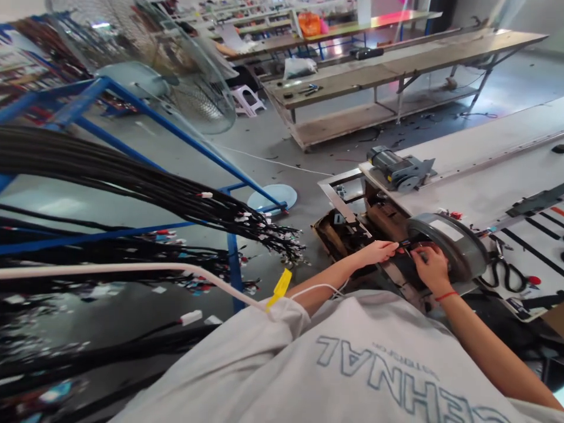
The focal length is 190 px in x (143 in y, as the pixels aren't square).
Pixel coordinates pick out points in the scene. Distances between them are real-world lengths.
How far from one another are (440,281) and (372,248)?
166 mm

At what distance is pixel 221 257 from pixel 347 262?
97.7 cm

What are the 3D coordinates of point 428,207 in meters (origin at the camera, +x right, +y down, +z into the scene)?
(0.473, -0.018, 0.501)

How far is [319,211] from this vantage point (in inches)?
71.65

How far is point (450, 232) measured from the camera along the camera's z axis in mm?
286

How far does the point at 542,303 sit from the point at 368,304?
45.4 centimetres

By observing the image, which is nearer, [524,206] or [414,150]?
[524,206]

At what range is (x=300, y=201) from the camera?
2.02 metres

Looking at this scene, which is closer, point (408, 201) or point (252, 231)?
point (408, 201)

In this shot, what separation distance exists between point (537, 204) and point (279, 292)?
71.9 centimetres

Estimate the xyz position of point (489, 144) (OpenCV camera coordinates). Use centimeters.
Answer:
(83.1, -37.5, 51.9)

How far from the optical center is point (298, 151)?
7.766ft

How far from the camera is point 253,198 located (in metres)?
2.19

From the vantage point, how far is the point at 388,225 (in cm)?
75.3

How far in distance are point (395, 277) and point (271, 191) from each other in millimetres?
1673

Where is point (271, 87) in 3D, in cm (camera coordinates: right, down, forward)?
(-7.8, -137.0, 168.8)

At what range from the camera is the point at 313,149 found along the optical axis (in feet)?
7.18

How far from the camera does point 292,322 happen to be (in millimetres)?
326

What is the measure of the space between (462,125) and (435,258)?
2823mm

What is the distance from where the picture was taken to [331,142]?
6.954ft

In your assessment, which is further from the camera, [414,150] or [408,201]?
[414,150]
